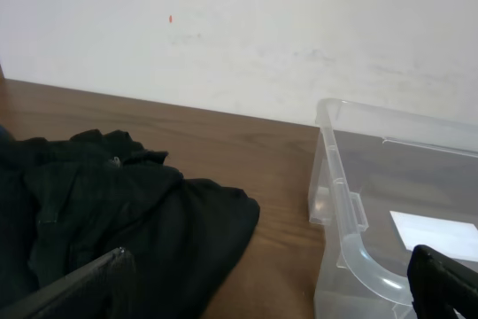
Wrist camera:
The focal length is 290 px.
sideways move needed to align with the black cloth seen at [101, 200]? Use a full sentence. The left/right gap between the gripper fingers and the black cloth seen at [101, 200] measures 14.2 centimeters to the left.
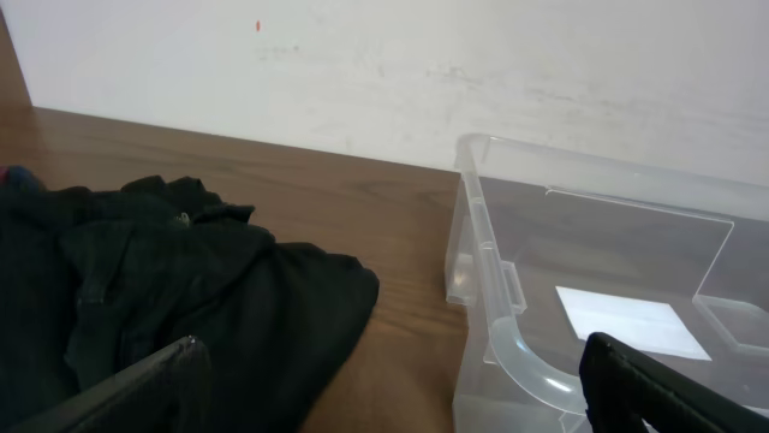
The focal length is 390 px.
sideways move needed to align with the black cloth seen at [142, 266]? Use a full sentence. The left/right gap between the gripper fingers and the black cloth seen at [142, 266] measures 15.6 centimeters to the left.
